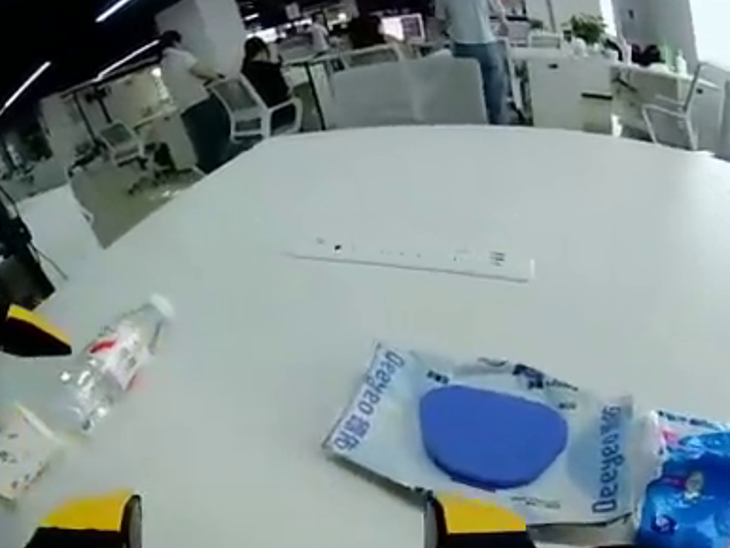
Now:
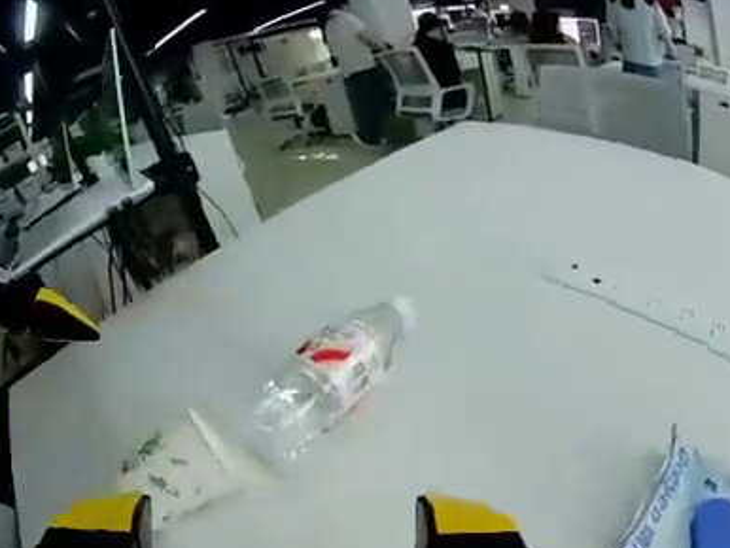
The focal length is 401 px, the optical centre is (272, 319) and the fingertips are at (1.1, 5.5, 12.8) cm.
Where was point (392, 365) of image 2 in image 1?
[158, 347]
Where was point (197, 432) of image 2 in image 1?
[22, 416]
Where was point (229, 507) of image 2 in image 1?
[56, 465]
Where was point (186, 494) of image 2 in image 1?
[21, 459]
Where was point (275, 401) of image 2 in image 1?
[70, 386]
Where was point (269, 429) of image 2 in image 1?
[71, 407]
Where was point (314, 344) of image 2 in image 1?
[96, 341]
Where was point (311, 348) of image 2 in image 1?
[93, 345]
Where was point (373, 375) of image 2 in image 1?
[139, 356]
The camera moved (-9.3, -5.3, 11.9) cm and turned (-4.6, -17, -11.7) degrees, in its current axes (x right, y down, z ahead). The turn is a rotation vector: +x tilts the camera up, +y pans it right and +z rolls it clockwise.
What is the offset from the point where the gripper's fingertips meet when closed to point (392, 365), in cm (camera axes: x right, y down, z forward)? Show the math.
In image 1: (158, 347)
Lens distortion: small
Without the rotation = (158, 347) rotated by (4.6, 17, 11.7) degrees = (279, 303)
Parallax in x = 279 - 392 = -113 px
Pixels from centre = 279 - 272 = 7 px
Depth = (focal length × move right - pixels from centre × move ahead) / parallax = (401 × (-9.3) - 7 × 11.9) / (-113) = (-3729.3 - 83.3) / (-113) = -3812.6 / (-113) = 33.7 cm
Right of the camera ≈ 10.4 cm
Down from the camera ≈ 4.0 cm
From the fingertips = (right, down, depth) - fingertips = (10.4, 4.0, 33.7) - (1.1, 5.5, 12.8) = (9.3, -1.5, 20.9) cm
Is that point where the fingertips would close? no
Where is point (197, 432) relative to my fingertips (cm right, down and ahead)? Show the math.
In image 1: (22, 416)
Lens distortion: large, but it has little effect on this depth
Without the rotation = (22, 416) rotated by (4.6, 17, 11.7) degrees = (157, 338)
Parallax in y = 338 - 432 = -94 px
Pixels from centre = 338 - 319 = 19 px
Depth = (focal length × move down - pixels from centre × move ahead) / parallax = (401 × (-5.3) - 19 × 11.9) / (-94) = (-2125.3 - 226.1) / (-94) = -2351.4 / (-94) = 25.0 cm
Right of the camera ≈ -4.9 cm
Down from the camera ≈ 7.4 cm
From the fingertips = (right, down, depth) - fingertips = (-4.9, 7.4, 25.0) - (1.1, 5.5, 12.8) = (-6.0, 1.9, 12.2) cm
Is that point where the fingertips would close? no
